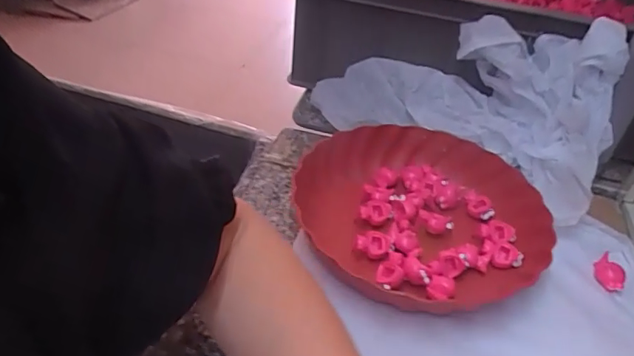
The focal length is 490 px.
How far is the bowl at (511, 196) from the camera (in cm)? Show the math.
Edge pixels: (296, 217), (551, 217)
True size ≈ 25.6 cm
Apparent size = 551 − 296 = 255 px
Distance from the camera = focal length × true size / apparent size = 490 × 25.6 / 255 = 49.2 cm
